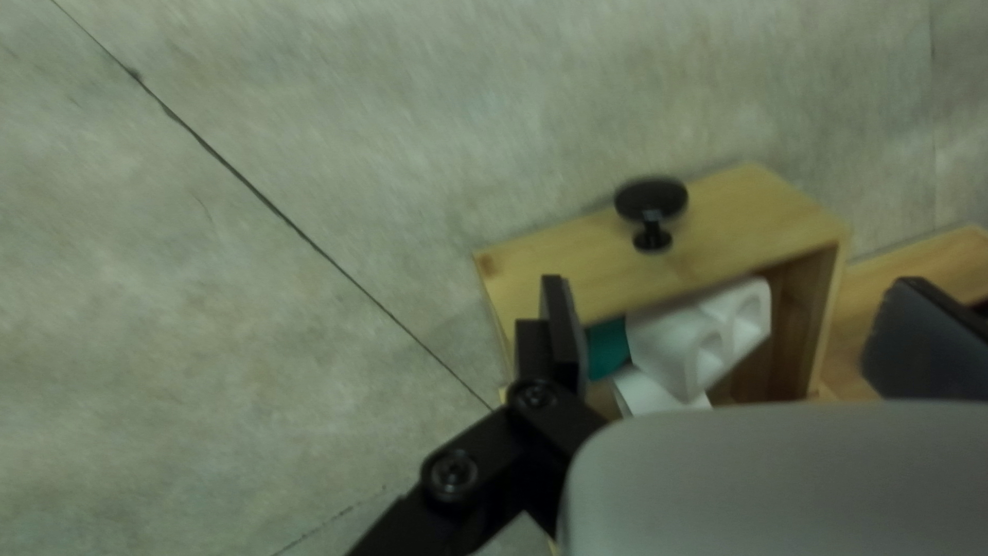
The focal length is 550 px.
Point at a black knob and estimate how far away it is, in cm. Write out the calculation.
Location: (650, 197)
Edges: (651, 176), (651, 252)
Apparent span = 252 - 176 = 76 px
Physical span ≈ 3.3 cm
Distance from the camera = focal length * physical span / apparent span = 550 * 3.3 / 76 = 23.9 cm
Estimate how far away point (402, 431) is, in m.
0.349
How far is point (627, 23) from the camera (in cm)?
23.4
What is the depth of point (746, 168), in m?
0.280
